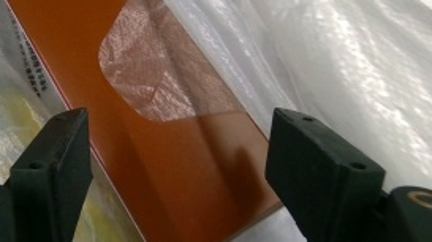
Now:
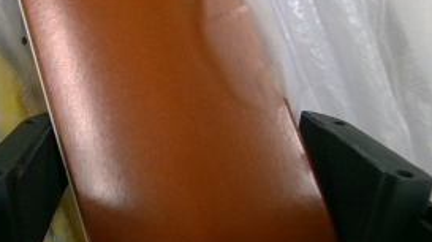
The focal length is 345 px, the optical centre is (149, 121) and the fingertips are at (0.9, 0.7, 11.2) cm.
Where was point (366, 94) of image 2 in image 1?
[272, 101]
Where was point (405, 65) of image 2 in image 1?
[297, 86]
